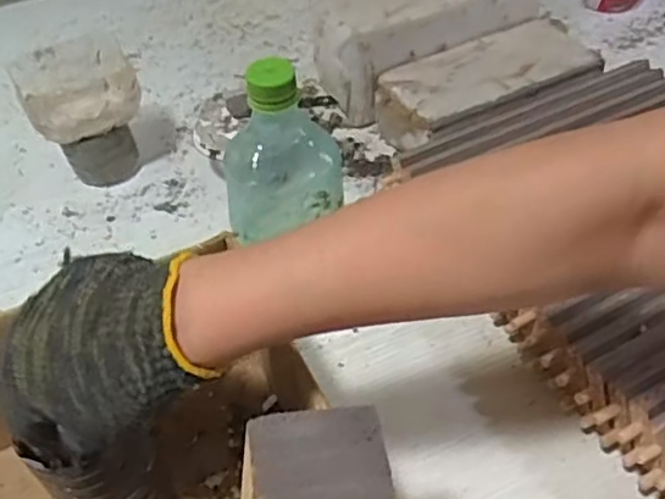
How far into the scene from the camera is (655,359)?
18.57 inches

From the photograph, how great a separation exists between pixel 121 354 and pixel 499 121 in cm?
44.5

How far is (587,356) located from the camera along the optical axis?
0.475 metres

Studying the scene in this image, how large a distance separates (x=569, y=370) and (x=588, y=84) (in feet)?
1.068

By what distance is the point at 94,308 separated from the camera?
0.326 meters

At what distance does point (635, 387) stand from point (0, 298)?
1.643ft

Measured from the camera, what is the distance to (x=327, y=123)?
0.755 metres

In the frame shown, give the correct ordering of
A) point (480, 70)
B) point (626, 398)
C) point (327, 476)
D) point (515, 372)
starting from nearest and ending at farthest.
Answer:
point (327, 476), point (626, 398), point (515, 372), point (480, 70)

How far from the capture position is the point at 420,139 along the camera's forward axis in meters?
0.656

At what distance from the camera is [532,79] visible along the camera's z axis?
0.685 m

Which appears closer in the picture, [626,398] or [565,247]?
[565,247]

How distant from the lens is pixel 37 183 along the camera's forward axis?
70.8cm

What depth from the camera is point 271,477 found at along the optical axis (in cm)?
27.4

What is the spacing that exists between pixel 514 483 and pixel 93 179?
1.537 ft

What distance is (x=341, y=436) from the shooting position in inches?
11.62

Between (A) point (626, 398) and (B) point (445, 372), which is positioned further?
(B) point (445, 372)

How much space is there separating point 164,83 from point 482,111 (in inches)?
14.44

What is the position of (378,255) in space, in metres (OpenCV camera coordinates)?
(0.020, 0.003, 0.299)

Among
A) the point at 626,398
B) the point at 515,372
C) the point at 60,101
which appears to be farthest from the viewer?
the point at 60,101

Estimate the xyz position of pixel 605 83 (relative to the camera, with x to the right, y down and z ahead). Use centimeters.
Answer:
(26.3, -15.9, 68.1)

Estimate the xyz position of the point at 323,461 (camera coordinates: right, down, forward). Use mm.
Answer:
(-3, 85, 283)

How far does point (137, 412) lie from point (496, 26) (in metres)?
0.581
